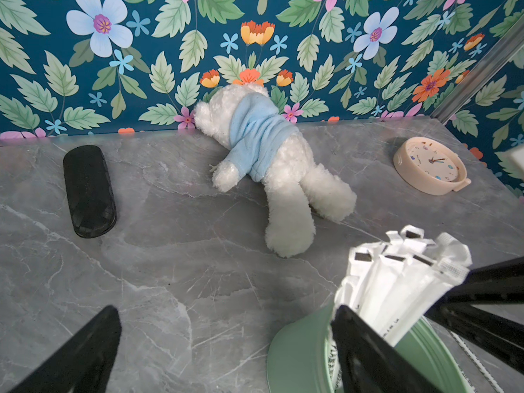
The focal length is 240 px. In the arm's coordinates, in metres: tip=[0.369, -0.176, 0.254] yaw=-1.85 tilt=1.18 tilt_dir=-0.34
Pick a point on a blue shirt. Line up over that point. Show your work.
Blue shirt: pixel (270, 154)
Where the gripper would land: (203, 369)
Gap right in the picture ~ 0.082 m
Gap up in the picture ~ 0.245 m
Picture right, in the arm's axes = (cos(yaw), sin(yaw)) = (cos(-1.85), sin(-1.85)) = (-0.276, -0.961)
Picture up, in the arm's axes = (-sin(yaw), cos(yaw)) = (0.961, -0.276)
Move = gap right * picture right + gap up * picture up = 0.082 * (-0.276, -0.961) + 0.245 * (0.961, -0.276) = (0.213, -0.146) m
Target = tip + move = (0.369, -0.176) + (0.213, -0.146) = (0.582, -0.322) m
Length of the move = sqrt(0.213**2 + (-0.146)**2) = 0.258 m
Already lined up (within 0.02 m)? 0.258 >= 0.02, so no
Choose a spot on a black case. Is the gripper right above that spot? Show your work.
Black case: pixel (90, 190)
Where the gripper would land: (203, 369)
Gap right in the picture ~ -0.186 m
Gap up in the picture ~ 0.203 m
Picture right, in the arm's axes = (cos(yaw), sin(yaw)) = (cos(-1.85), sin(-1.85)) = (-0.276, -0.961)
Picture up, in the arm's axes = (-sin(yaw), cos(yaw)) = (0.961, -0.276)
Move = gap right * picture right + gap up * picture up = -0.186 * (-0.276, -0.961) + 0.203 * (0.961, -0.276) = (0.246, 0.123) m
Target = tip + move = (0.369, -0.176) + (0.246, 0.123) = (0.615, -0.053) m
Length of the move = sqrt(0.246**2 + 0.123**2) = 0.275 m
Lined up (within 0.02 m)? 0.275 >= 0.02, so no
